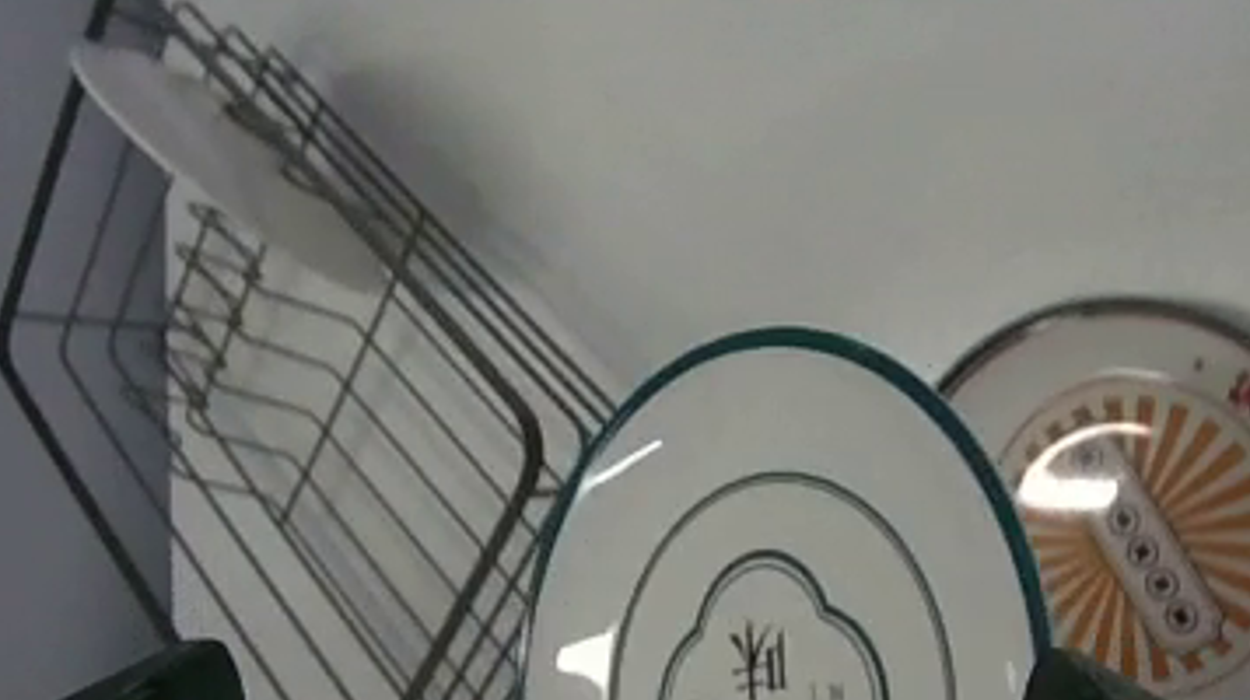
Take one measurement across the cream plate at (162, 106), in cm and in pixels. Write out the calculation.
True size ~ 16.9 cm
Edges: (87, 43), (374, 289)
Size in pixels = sqrt((374 - 87)**2 + (289 - 43)**2) = 378 px
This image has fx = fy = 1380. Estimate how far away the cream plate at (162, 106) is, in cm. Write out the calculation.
Depth = focal length * true size / size in pixels = 1380 * 16.9 / 378 = 61.7 cm
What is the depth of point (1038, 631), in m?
0.27
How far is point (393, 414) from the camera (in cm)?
73.2
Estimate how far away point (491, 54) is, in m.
0.68
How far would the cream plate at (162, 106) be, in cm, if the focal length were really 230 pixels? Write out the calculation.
Depth = focal length * true size / size in pixels = 230 * 16.9 / 378 = 10.3 cm
